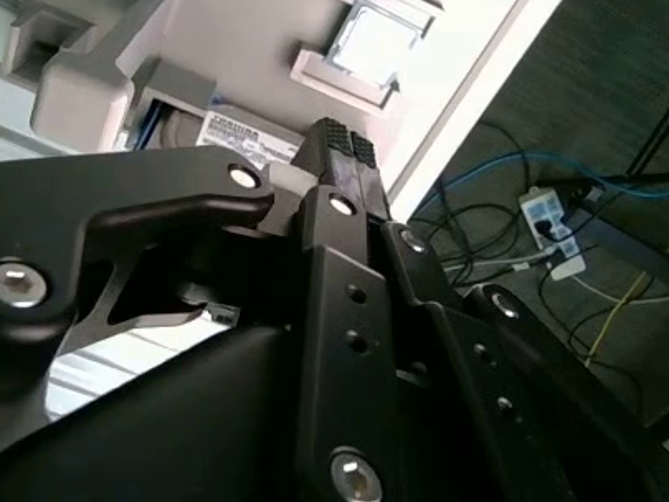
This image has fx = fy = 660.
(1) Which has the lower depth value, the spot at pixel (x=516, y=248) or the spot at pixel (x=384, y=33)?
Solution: The spot at pixel (x=384, y=33)
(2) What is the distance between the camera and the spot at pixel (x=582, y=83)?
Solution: 1.20 m
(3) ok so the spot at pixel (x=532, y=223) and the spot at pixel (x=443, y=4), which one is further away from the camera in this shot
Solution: The spot at pixel (x=532, y=223)
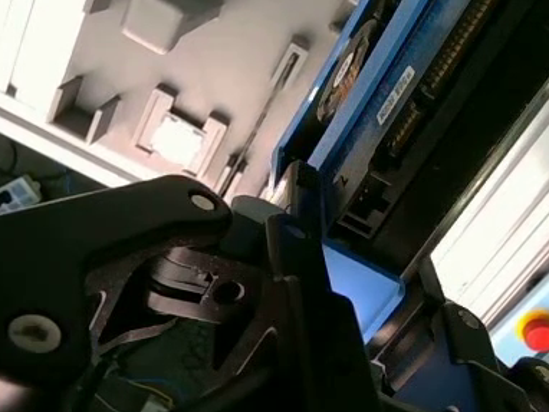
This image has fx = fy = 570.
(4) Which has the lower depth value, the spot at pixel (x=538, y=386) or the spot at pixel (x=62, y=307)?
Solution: The spot at pixel (x=62, y=307)
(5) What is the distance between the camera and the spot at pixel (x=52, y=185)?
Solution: 1.46 m
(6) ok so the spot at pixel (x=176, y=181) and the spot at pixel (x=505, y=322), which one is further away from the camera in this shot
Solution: The spot at pixel (x=505, y=322)
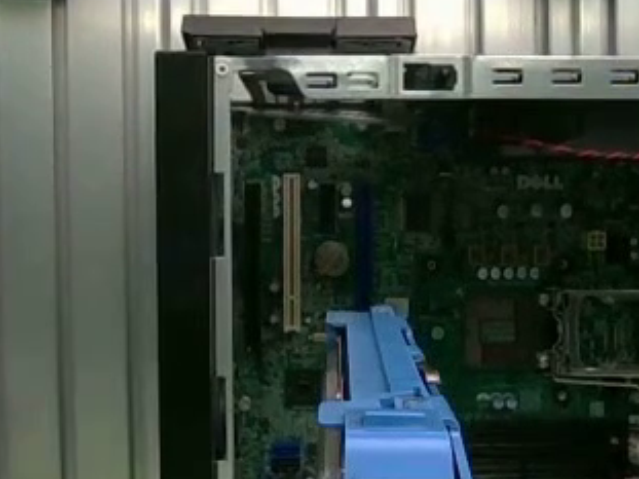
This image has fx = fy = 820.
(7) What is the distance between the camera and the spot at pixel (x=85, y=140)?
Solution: 0.47 m
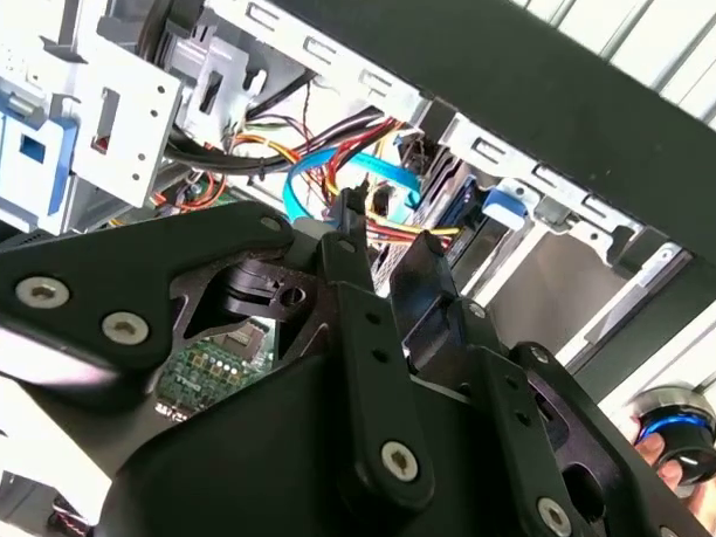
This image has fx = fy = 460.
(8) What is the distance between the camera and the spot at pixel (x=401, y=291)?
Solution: 0.15 m
